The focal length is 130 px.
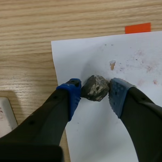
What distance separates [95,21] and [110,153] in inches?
5.69

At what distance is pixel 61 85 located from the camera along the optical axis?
11.4cm

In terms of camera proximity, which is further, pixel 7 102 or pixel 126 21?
pixel 7 102

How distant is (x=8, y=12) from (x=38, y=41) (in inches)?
1.25

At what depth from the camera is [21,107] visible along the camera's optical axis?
0.139 m

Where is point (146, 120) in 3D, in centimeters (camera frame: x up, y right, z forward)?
(-2.7, 4.3, 8.7)

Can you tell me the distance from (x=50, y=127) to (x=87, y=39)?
0.073 metres

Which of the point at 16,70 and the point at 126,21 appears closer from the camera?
the point at 126,21

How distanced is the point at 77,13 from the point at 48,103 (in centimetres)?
7.2

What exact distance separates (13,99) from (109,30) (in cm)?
11.4

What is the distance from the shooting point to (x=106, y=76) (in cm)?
12.0

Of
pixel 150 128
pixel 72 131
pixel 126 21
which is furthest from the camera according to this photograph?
pixel 72 131

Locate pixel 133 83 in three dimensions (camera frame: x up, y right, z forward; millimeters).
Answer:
(-2, 48, 120)

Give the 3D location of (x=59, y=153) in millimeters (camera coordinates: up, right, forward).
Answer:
(-28, -8, 51)

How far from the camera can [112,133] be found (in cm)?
14.3

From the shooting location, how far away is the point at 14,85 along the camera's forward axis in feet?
0.427

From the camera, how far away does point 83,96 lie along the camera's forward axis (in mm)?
129

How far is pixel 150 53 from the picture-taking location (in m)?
0.110

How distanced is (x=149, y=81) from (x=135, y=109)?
36 mm

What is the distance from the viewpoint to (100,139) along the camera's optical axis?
14.7cm

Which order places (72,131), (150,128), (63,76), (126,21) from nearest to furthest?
(150,128) → (126,21) → (63,76) → (72,131)

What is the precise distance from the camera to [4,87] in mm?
132
